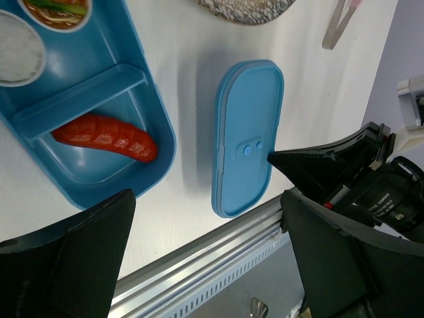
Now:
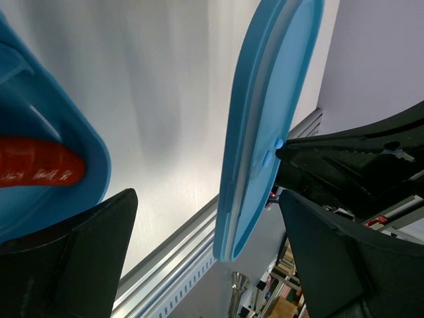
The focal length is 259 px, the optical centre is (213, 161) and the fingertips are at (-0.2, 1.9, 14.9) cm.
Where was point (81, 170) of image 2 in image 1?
[155, 153]
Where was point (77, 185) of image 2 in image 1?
[149, 164]
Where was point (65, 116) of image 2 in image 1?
[154, 114]
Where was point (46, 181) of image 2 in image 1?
[135, 154]
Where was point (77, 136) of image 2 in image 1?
[157, 130]
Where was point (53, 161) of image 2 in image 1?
[142, 141]
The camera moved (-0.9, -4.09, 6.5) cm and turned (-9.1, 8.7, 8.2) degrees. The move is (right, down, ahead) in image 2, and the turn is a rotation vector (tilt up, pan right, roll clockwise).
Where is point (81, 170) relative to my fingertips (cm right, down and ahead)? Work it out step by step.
Match in image 1: (155, 153)
Lens distortion: small
Without the rotation = (155, 153) rotated by (9.1, -8.7, -8.2) degrees = (107, 122)
Shift in y = 122 - 170 = -48 px
Pixels from centre = 122 - 161 = -39 px
Depth = (focal length · move down - pixels from centre · move ahead) / shift = (259 · (-4.09) - (-39) · 6.5) / (-48) = (-1059.31 - (-253.5)) / (-48) = -805.81 / (-48) = 16.8 cm
Right of the camera = (x - centre x) · depth / focal length = (81 - 213) · 16.8 / 259 = -8.6 cm
Down from the camera = (y - centre y) · depth / focal length = (170 - 161) · 16.8 / 259 = 0.6 cm
From the fingertips = (right, down, depth) - fingertips = (-8.6, 0.6, 16.8) - (-0.2, 1.9, 14.9) = (-8.4, -1.3, 1.9) cm
If I closed now, would that point be between the fingertips? no
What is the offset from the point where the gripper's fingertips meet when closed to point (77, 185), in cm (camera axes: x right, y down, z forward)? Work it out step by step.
Match in image 1: (149, 164)
Lens distortion: small
Without the rotation = (149, 164) rotated by (9.1, -8.7, -8.2) degrees = (103, 134)
Shift in y = 134 - 185 = -51 px
Pixels from centre = 134 - 161 = -27 px
Depth = (focal length · move down - pixels from centre · move ahead) / shift = (259 · (-4.09) - (-27) · 6.5) / (-51) = (-1059.31 - (-175.5)) / (-51) = -883.81 / (-51) = 17.3 cm
Right of the camera = (x - centre x) · depth / focal length = (77 - 213) · 17.3 / 259 = -9.1 cm
Down from the camera = (y - centre y) · depth / focal length = (185 - 161) · 17.3 / 259 = 1.6 cm
From the fingertips = (right, down, depth) - fingertips = (-9.1, 1.6, 17.3) - (-0.2, 1.9, 14.9) = (-8.9, -0.3, 2.4) cm
If I closed now, would that point be between the fingertips? no
